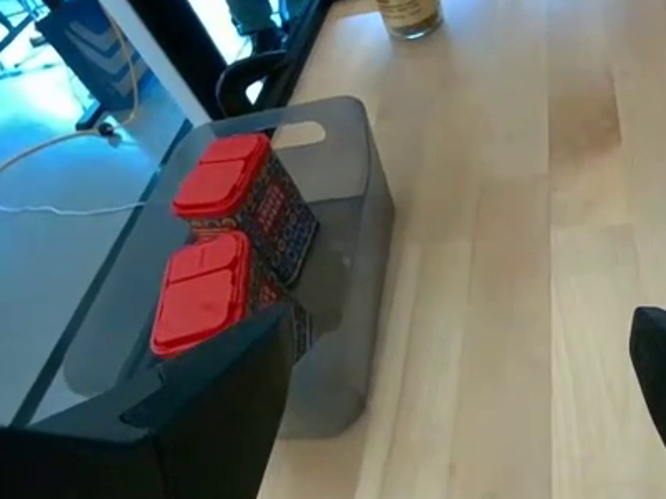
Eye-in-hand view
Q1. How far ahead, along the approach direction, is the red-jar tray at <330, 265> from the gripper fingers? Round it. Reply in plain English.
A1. 24cm ahead.

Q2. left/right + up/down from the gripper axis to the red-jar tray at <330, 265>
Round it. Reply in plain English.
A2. It's 6cm left and 9cm down in the gripper's frame.

